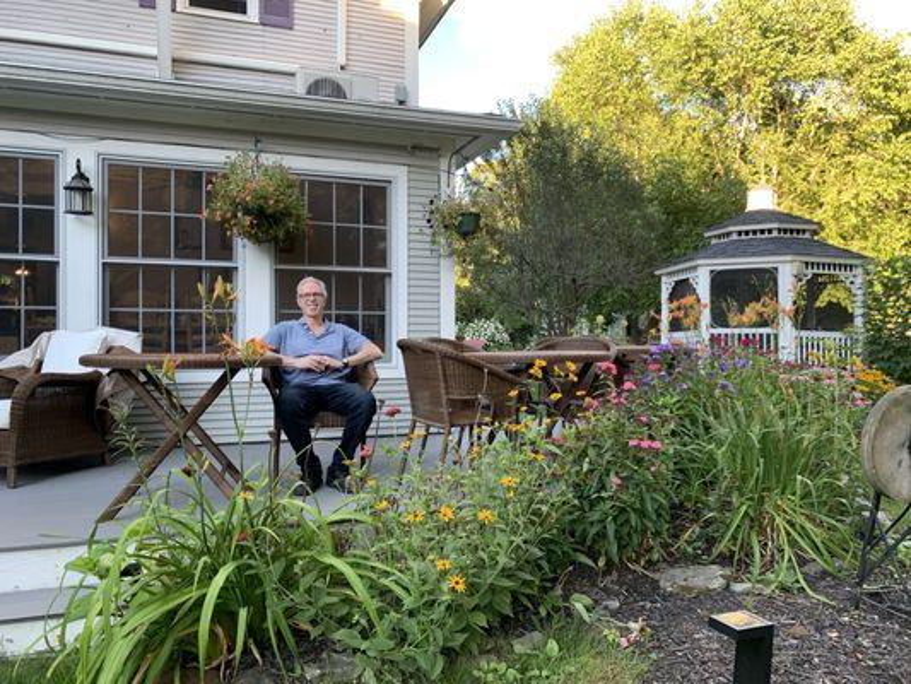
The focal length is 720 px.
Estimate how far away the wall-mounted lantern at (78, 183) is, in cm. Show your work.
Edge pixels: (79, 158), (79, 216)
Actual size ≈ 38.5 cm
Size in pixels = 216 − 158 = 58 px
Distance = focal length × actual size / size in pixels = 720 × 38.5 / 58 = 477.9 cm
